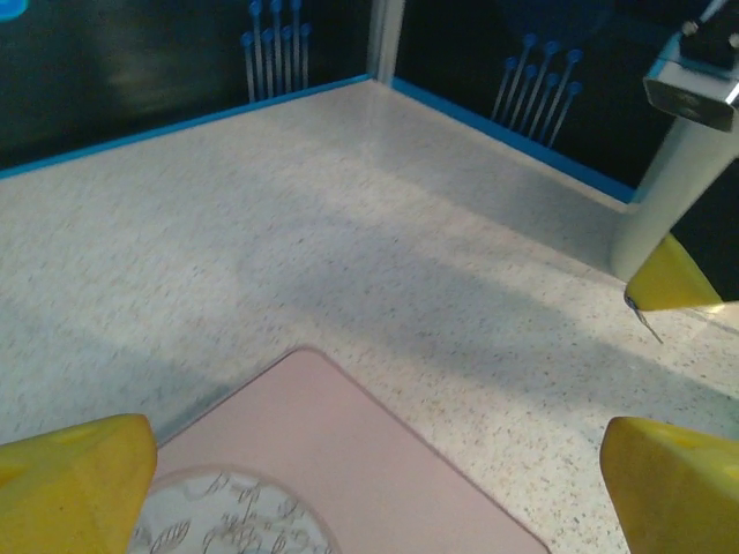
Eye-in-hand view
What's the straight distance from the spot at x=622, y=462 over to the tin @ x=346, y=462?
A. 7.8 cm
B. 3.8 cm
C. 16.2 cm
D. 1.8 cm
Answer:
C.
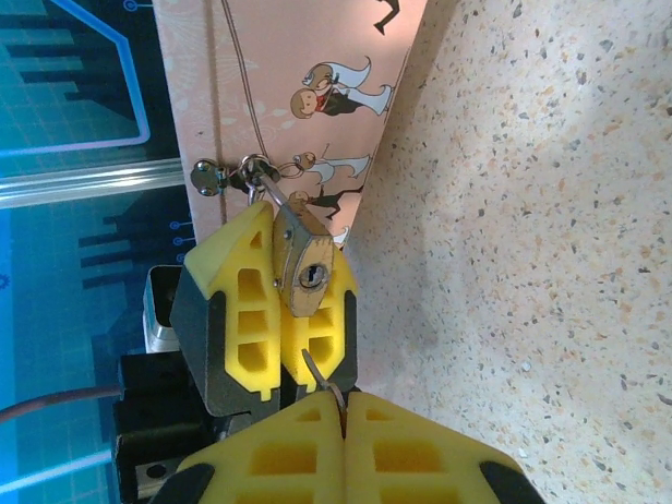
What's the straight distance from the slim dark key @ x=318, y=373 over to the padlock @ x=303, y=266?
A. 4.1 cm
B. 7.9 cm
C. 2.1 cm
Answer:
A.
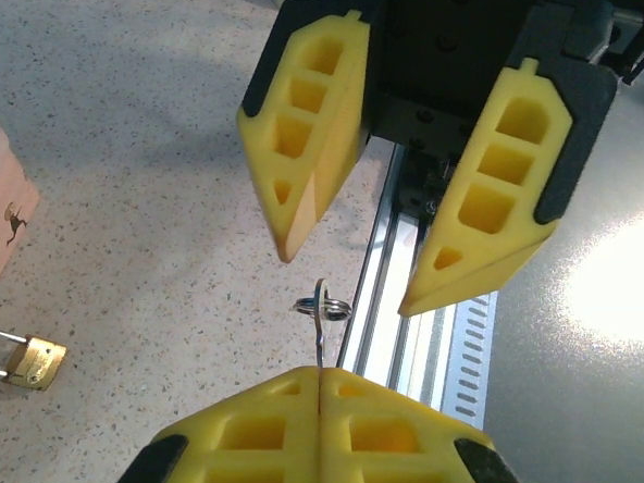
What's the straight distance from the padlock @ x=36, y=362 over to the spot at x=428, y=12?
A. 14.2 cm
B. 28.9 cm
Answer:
B.
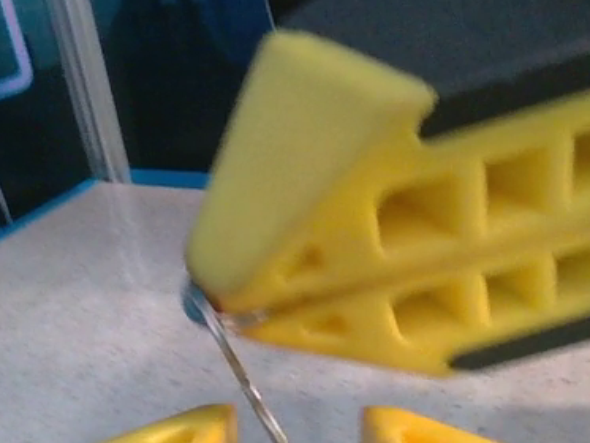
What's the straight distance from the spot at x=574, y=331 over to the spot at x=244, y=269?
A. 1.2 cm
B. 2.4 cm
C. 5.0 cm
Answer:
C.
